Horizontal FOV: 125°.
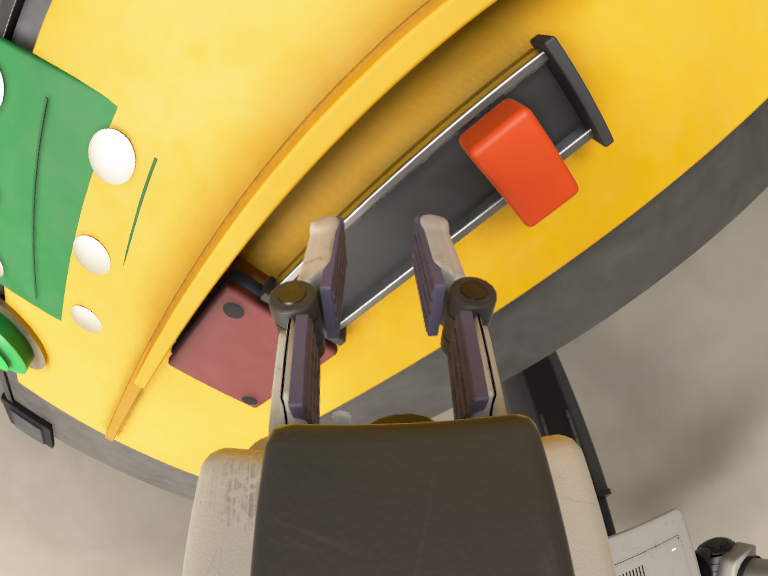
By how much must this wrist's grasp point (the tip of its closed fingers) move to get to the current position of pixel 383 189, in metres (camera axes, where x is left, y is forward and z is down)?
(-0.001, 0.051, -0.043)

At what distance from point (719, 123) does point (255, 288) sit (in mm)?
384

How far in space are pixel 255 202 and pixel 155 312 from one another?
20.4 cm

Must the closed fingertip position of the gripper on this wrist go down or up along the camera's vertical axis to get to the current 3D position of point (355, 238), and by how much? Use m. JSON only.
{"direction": "up", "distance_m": 0.021}

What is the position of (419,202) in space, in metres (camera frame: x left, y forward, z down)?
(-0.021, 0.204, -0.051)

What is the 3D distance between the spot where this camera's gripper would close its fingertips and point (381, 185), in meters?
0.068

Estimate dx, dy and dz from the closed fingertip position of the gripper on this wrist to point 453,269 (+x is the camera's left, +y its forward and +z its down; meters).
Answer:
(-0.024, -0.024, 0.004)

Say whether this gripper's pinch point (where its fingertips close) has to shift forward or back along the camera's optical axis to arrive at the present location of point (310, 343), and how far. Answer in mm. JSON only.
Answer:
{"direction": "back", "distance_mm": 44}

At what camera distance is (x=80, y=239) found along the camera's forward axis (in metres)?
0.212

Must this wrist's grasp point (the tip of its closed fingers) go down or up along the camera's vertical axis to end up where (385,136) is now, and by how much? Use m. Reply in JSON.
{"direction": "up", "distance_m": 0.076}

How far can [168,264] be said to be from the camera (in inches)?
9.41

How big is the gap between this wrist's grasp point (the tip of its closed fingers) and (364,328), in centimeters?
16.4

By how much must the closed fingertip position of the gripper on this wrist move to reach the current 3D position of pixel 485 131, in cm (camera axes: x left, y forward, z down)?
(-4.6, 0.3, -5.8)

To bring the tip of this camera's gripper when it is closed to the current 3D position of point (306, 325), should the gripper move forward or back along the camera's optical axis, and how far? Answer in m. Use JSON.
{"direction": "back", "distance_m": 0.042}

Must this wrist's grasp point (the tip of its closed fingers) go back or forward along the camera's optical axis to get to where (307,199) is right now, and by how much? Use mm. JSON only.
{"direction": "forward", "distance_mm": 77}

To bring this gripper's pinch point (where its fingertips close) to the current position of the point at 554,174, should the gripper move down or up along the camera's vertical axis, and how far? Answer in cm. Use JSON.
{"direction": "up", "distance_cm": 4.2}

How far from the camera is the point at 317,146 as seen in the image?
132 mm

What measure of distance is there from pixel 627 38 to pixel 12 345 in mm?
662

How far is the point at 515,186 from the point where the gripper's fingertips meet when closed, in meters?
0.072

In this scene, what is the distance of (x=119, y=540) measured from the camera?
1143 millimetres
